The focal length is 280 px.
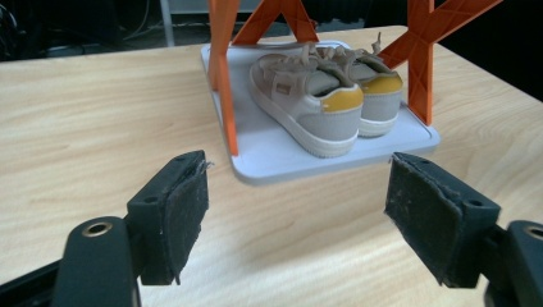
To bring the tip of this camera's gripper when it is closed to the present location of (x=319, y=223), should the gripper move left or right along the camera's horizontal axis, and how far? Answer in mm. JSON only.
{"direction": "right", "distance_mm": 31}

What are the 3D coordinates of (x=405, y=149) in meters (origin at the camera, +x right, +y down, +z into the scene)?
(0.145, -0.005, 0.301)

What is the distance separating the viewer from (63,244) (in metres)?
0.200

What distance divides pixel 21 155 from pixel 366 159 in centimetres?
32.7

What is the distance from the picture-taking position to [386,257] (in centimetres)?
22.3

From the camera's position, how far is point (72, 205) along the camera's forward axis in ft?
0.728

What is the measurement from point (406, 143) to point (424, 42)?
0.387ft

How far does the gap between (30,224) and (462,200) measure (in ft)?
0.889

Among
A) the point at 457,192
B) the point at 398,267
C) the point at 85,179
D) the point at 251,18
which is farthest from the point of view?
the point at 251,18

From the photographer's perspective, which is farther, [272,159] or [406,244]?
[272,159]

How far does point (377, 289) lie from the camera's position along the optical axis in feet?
0.672

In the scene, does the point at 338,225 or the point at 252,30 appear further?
the point at 252,30

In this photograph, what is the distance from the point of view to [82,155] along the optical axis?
258 mm

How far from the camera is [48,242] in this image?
0.658 feet

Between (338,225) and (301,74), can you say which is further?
(301,74)

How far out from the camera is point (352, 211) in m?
0.250

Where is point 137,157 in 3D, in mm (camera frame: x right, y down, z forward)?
(-127, 4, 263)

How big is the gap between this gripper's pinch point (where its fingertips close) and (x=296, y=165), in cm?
15.5

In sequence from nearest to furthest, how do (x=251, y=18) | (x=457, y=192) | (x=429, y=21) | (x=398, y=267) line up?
1. (x=457, y=192)
2. (x=398, y=267)
3. (x=429, y=21)
4. (x=251, y=18)

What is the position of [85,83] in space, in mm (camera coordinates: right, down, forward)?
(-224, -84, 332)

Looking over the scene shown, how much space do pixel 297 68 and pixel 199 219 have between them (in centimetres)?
22.6

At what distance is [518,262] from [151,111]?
322 millimetres

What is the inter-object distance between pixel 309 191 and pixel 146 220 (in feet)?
0.678

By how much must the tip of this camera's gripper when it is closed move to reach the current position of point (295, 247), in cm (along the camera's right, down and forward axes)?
(0.9, 6.7, 10.7)

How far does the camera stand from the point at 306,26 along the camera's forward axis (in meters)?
0.438

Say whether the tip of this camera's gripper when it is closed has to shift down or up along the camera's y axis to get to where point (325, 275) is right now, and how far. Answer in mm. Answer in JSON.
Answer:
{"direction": "down", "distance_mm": 84}

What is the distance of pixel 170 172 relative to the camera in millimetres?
80
